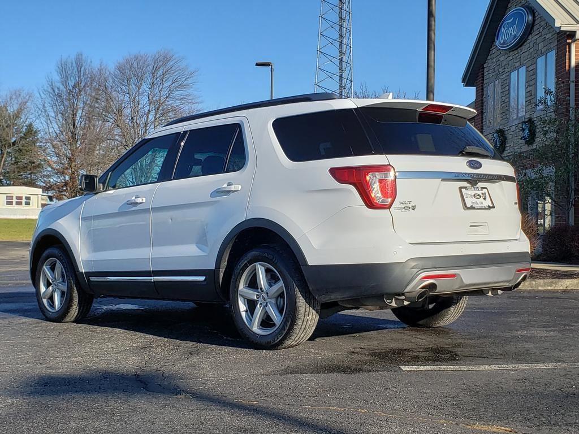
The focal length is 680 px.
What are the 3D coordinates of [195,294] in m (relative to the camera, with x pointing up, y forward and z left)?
(-0.66, 5.86, 0.80)

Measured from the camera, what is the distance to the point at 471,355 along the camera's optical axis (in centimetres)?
515

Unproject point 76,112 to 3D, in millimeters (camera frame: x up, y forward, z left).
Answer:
(8429, 54812, 17107)

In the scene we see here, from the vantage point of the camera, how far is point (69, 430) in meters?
3.39

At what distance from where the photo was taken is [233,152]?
5816mm

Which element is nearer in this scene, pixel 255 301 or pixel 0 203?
pixel 255 301

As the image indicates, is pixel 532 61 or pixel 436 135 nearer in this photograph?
pixel 436 135

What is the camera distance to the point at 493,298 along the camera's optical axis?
30.9ft

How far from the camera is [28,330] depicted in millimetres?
6562

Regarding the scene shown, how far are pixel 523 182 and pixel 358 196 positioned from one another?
44.5 ft

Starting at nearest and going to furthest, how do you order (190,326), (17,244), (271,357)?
(271,357) → (190,326) → (17,244)

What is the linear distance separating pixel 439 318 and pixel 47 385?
3.66 metres

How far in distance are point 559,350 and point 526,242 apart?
2.95ft

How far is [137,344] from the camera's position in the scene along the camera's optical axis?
582cm

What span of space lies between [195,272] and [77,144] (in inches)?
1986

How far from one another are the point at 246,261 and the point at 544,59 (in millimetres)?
16215

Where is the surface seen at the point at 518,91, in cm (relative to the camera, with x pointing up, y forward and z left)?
(380, 2062, -692)

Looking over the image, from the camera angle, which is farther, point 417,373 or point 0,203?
point 0,203

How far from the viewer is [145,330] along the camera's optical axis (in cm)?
658

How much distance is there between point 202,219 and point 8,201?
225 feet

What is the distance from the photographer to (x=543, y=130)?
58.1 ft

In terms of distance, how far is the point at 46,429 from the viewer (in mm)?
3412

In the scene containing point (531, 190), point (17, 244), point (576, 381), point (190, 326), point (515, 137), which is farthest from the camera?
point (17, 244)
